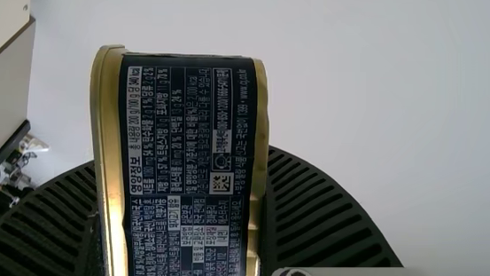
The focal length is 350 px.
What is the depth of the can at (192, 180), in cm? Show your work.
Actual size ≈ 4.7 cm
Edges: (98, 187), (265, 176)
Size in the image = √((265 − 98)² + (187 − 176)²) = 167 px
Distance = focal length × actual size / size in the image = 350 × 4.7 / 167 = 9.9 cm
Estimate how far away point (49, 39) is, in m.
0.841
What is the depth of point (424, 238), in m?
0.892
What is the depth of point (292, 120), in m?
0.753
